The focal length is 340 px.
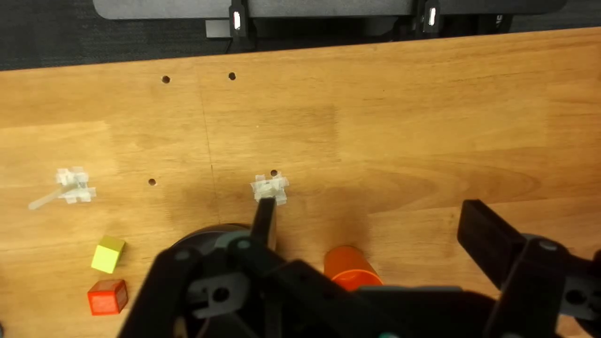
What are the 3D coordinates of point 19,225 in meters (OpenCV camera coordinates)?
(-0.375, 0.072, 0.459)

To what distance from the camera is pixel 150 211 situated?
0.459 meters

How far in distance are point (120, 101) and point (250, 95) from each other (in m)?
0.160

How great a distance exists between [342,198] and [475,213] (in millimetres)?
318

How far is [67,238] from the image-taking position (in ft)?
1.527

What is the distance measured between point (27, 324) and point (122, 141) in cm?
31.5

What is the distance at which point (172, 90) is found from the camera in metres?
0.421

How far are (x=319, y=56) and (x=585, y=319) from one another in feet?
1.189

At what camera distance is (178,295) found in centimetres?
9.1

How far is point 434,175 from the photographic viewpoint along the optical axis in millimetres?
457

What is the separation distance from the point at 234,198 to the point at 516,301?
40.1 cm

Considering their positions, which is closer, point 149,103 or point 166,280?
point 166,280

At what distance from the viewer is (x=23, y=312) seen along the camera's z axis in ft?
1.615

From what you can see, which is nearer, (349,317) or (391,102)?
(349,317)

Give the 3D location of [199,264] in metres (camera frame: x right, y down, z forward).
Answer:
(-0.032, 0.029, 0.107)

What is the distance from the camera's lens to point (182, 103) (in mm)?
425

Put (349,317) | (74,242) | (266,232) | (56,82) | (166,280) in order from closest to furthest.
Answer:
(349,317) → (166,280) → (266,232) → (56,82) → (74,242)

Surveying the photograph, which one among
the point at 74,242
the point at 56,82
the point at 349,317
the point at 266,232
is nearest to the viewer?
the point at 349,317

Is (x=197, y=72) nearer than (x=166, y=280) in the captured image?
No

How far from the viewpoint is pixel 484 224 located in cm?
13.8

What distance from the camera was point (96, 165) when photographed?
44.1cm

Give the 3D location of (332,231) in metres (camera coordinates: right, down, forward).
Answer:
(0.041, 0.083, 0.474)

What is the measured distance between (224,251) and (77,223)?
0.439m
